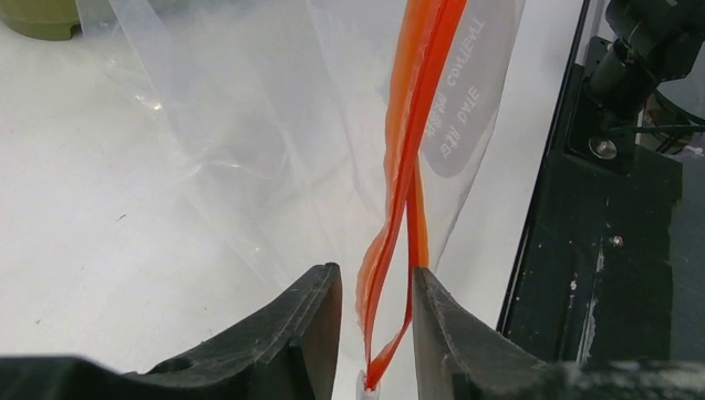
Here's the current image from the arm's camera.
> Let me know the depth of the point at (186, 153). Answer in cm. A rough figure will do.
Approximately 41 cm.
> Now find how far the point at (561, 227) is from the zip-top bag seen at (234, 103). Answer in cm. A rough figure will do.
They're about 31 cm apart.
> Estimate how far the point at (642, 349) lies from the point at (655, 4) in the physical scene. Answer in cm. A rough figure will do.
Best guess: 28 cm.
